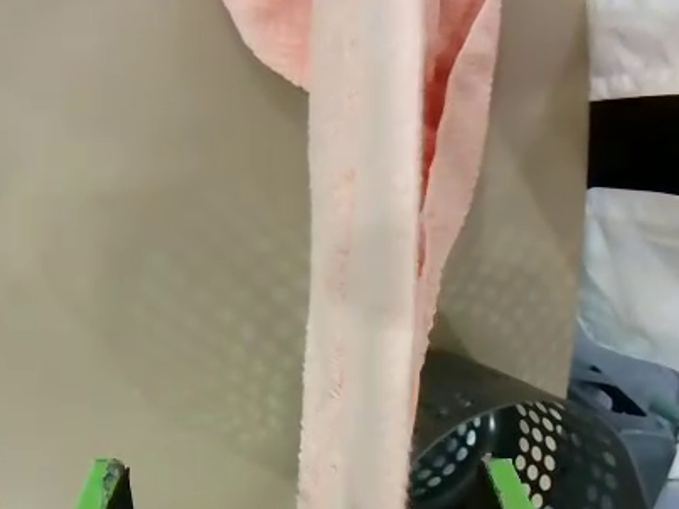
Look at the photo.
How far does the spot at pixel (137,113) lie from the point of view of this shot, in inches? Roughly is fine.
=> Approximately 19in
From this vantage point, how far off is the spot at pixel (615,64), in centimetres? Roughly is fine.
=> Approximately 52cm
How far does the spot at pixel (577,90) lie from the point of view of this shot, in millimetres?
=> Approximately 558mm
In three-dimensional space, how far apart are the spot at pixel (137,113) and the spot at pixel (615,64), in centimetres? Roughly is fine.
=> Approximately 44cm
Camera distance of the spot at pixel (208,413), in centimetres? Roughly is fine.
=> Approximately 53cm
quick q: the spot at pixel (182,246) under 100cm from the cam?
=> Yes
